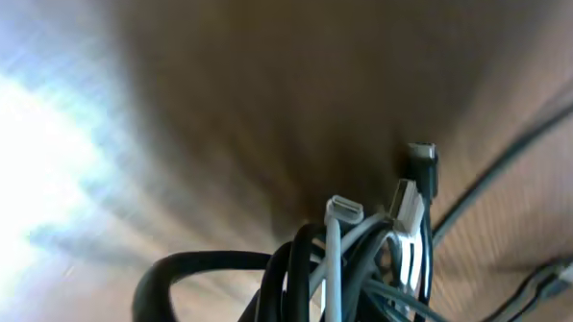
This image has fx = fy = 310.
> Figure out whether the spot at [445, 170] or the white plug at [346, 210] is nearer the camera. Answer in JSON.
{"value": "white plug at [346, 210]"}
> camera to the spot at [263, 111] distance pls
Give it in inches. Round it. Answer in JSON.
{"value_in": 3}
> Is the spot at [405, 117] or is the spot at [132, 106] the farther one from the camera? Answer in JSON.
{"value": "spot at [405, 117]"}
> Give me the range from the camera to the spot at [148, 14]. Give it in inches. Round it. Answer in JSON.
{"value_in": 2}
